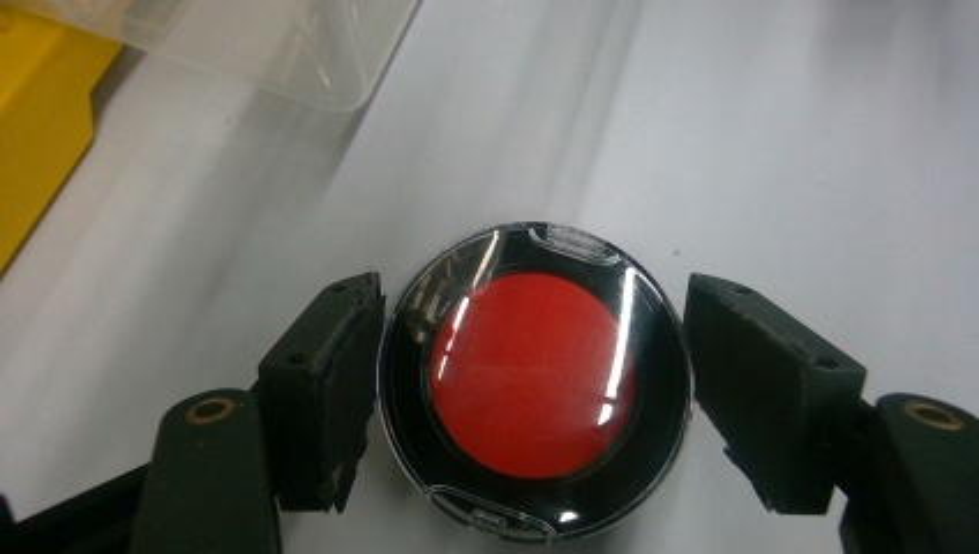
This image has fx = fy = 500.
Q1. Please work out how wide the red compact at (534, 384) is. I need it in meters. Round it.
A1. ~0.05 m

